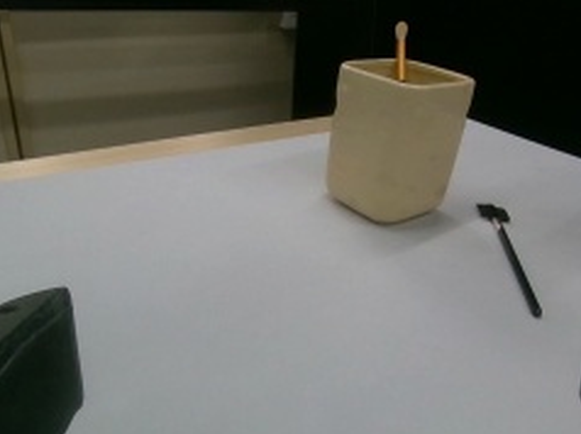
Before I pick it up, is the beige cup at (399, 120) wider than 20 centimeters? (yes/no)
no
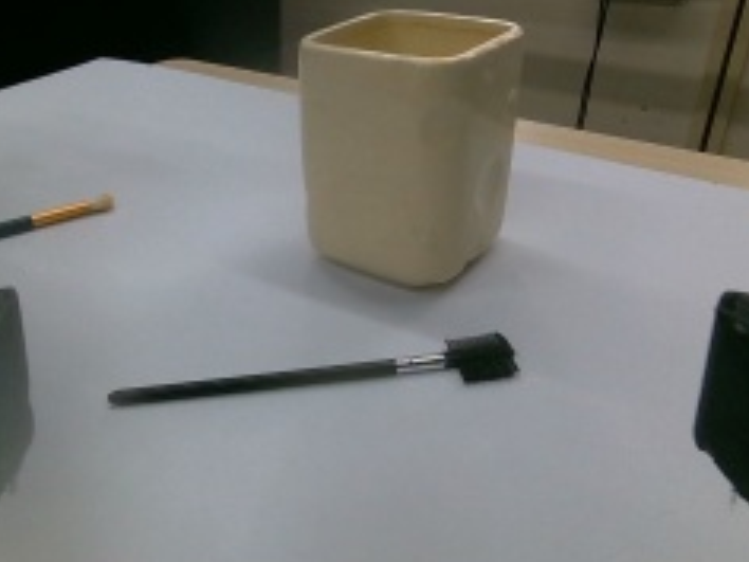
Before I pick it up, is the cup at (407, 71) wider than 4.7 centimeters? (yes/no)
yes
